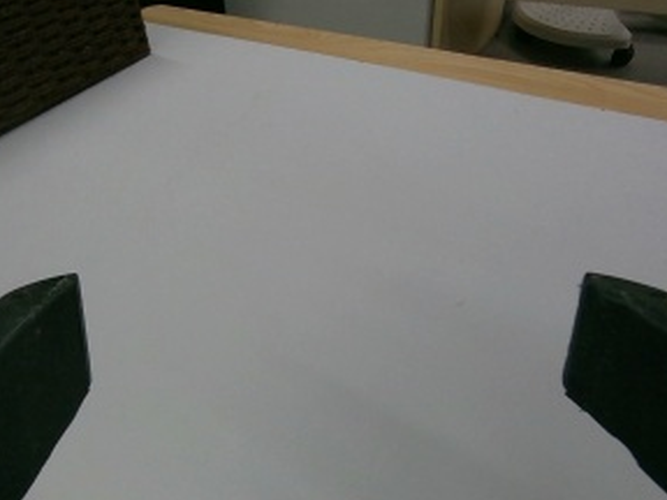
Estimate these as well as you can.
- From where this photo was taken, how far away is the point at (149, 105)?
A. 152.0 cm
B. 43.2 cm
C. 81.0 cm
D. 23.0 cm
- B.
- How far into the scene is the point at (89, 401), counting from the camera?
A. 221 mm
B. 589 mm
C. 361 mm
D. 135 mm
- A.
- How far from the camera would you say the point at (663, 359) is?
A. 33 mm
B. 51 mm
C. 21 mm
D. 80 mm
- D.
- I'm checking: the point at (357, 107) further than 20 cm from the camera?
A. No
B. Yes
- B.
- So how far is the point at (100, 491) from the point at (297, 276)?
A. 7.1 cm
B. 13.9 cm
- B.
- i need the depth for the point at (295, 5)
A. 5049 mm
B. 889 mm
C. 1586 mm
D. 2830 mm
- C.
